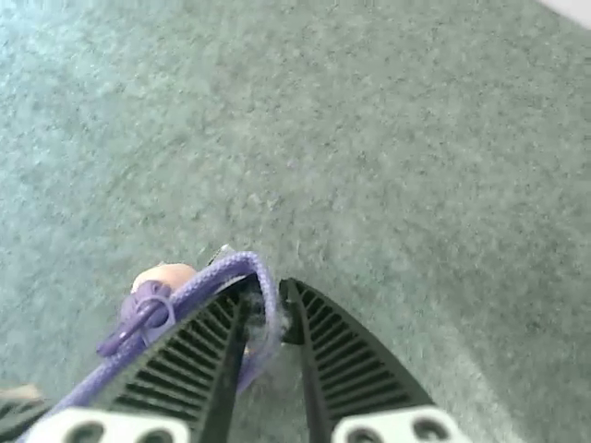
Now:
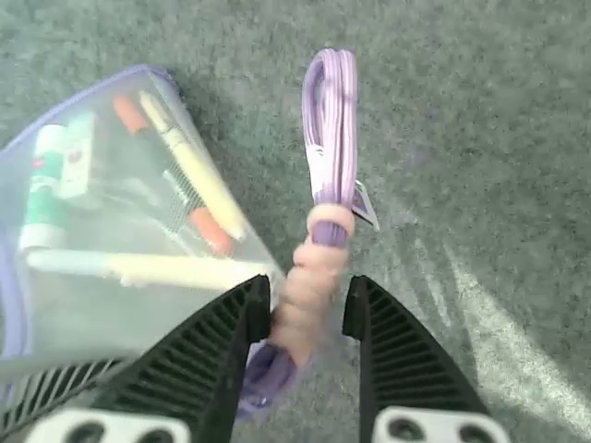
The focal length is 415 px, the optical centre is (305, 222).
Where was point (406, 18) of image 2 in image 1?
[495, 203]
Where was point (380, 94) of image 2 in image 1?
[464, 257]
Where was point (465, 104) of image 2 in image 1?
[536, 284]
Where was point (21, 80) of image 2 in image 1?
[176, 174]
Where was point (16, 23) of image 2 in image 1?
[186, 130]
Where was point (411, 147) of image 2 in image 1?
[484, 308]
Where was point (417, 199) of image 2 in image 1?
[483, 356]
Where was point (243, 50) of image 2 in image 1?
[358, 195]
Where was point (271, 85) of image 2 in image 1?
[374, 227]
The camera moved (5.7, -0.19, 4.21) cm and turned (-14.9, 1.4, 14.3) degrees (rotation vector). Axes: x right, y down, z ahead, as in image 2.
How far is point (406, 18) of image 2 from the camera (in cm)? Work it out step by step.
In image 1: (495, 203)
Lens distortion: small
With the camera's turn undone = (495, 203) rotated by (14.9, -1.4, -14.3) degrees = (469, 44)
Parallax in x = 469 - 406 = 63 px
Pixels from centre = 469 - 305 = 164 px
Depth = (focal length * move right - pixels from centre * move ahead) / parallax = (415 * 5.7 - 164 * 4.21) / 63 = (2365.5 - 690.44) / 63 = 1675.06 / 63 = 26.6 cm
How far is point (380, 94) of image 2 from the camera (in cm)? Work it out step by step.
In image 1: (464, 257)
Lens distortion: small
With the camera's turn undone = (464, 257) rotated by (14.9, -1.4, -14.3) degrees = (446, 109)
Parallax in x = 446 - 380 = 66 px
Pixels from centre = 446 - 305 = 141 px
Depth = (focal length * move right - pixels from centre * move ahead) / parallax = (415 * 5.7 - 141 * 4.21) / 66 = (2365.5 - 593.61) / 66 = 1771.89 / 66 = 26.8 cm
